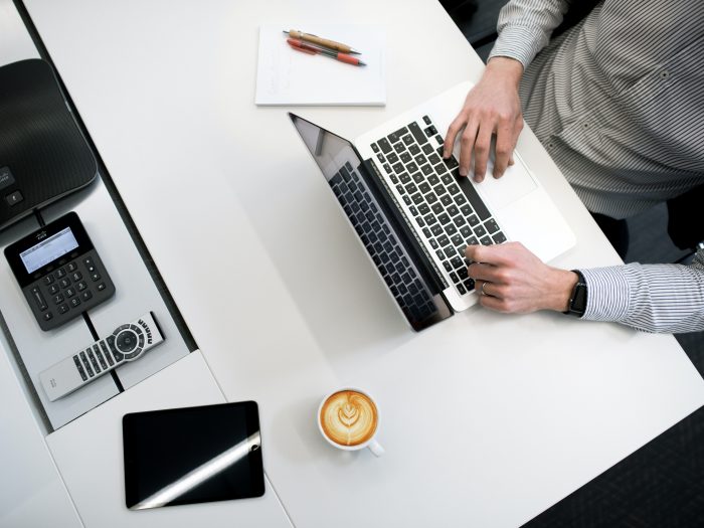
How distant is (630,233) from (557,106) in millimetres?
704

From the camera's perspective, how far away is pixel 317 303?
801 mm

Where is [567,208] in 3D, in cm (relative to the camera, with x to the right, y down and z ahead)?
(36, -9, 82)

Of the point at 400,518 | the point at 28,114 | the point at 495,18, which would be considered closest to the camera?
the point at 400,518

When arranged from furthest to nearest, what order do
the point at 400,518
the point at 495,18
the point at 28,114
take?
the point at 495,18 → the point at 28,114 → the point at 400,518

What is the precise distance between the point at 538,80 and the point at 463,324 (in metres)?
0.55

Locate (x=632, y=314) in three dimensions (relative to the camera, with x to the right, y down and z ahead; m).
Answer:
(0.43, 0.08, 0.76)

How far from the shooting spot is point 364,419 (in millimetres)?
724

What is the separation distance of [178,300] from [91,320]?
16 centimetres

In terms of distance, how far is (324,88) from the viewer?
0.87 metres

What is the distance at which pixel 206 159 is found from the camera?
0.86 meters

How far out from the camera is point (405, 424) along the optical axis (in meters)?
0.76

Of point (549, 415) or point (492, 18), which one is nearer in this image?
point (549, 415)

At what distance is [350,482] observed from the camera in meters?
0.75

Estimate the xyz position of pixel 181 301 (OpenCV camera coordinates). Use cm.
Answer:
(-28, 6, 81)

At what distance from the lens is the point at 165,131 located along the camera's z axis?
0.87 meters

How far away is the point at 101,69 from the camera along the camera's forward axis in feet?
2.96

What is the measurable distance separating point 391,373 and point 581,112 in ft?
1.95

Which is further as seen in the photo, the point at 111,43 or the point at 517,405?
the point at 111,43

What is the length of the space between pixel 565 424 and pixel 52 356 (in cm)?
84

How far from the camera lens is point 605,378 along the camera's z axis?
77 cm

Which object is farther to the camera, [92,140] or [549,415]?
[92,140]

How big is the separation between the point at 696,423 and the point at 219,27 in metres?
1.54
